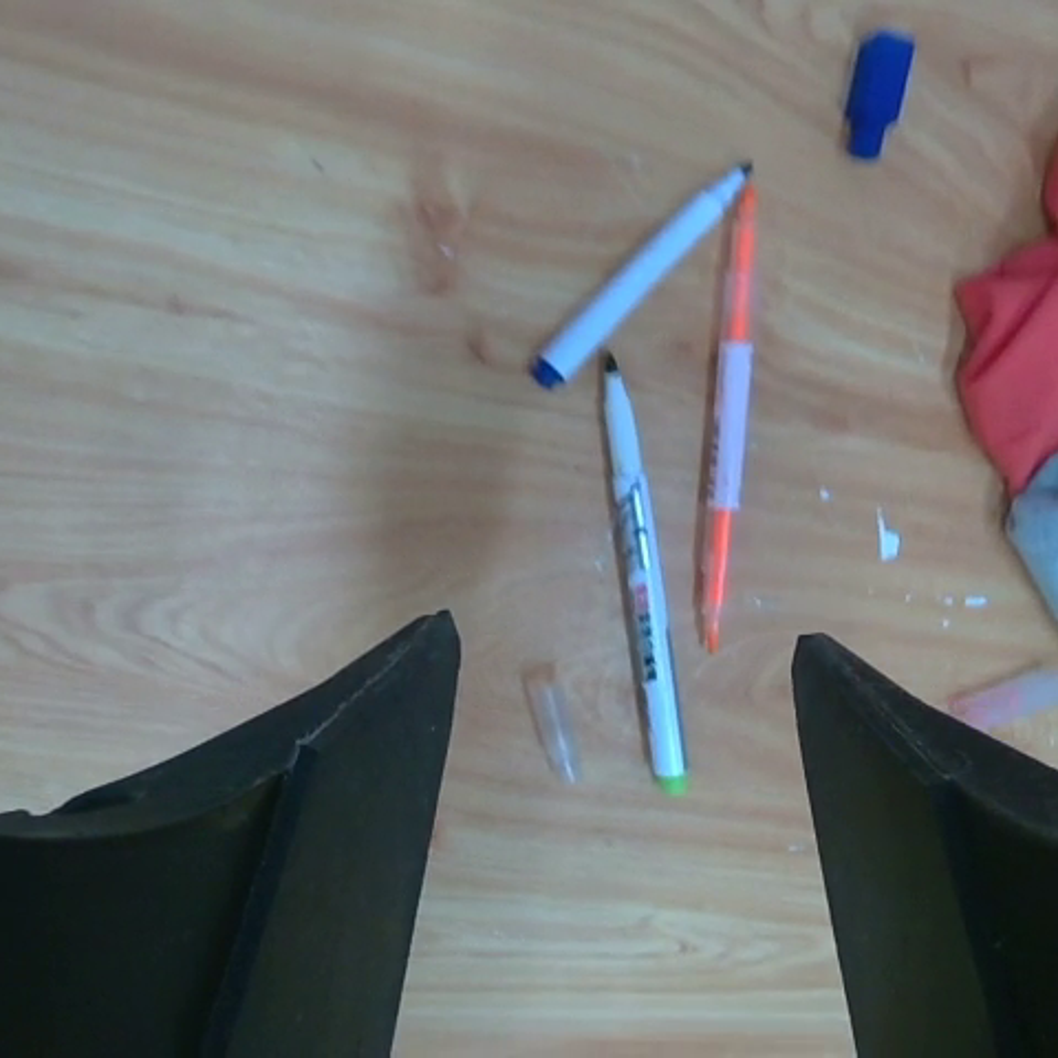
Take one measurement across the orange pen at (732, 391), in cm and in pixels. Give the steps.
Actual size ≈ 13.9 cm
Endpoints: (713, 651), (749, 183)
Size in the image = √((749 − 713)² + (651 − 183)²) = 469 px
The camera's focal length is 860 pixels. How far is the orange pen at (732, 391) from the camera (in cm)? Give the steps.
Depth = focal length × actual size / size in the image = 860 × 13.9 / 469 = 25.5 cm
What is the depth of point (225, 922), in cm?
7.0
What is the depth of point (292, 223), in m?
0.221
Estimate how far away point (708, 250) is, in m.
0.250
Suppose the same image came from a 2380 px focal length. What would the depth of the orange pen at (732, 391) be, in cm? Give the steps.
Depth = focal length × actual size / size in the image = 2380 × 13.9 / 469 = 70.5 cm
